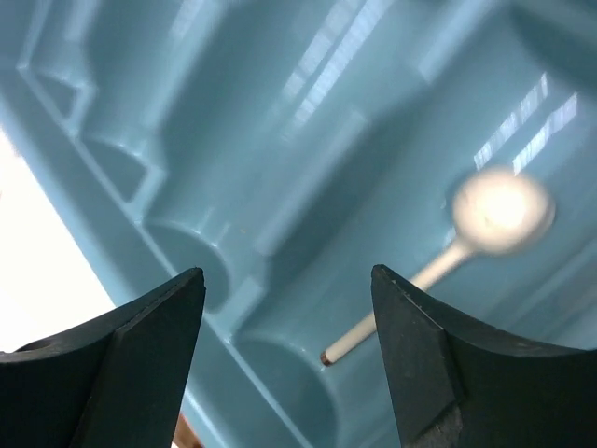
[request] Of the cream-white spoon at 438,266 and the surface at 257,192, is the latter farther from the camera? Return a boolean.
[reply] true
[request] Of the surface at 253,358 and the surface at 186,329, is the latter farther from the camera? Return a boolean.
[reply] false
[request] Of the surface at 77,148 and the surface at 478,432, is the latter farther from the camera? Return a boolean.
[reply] false
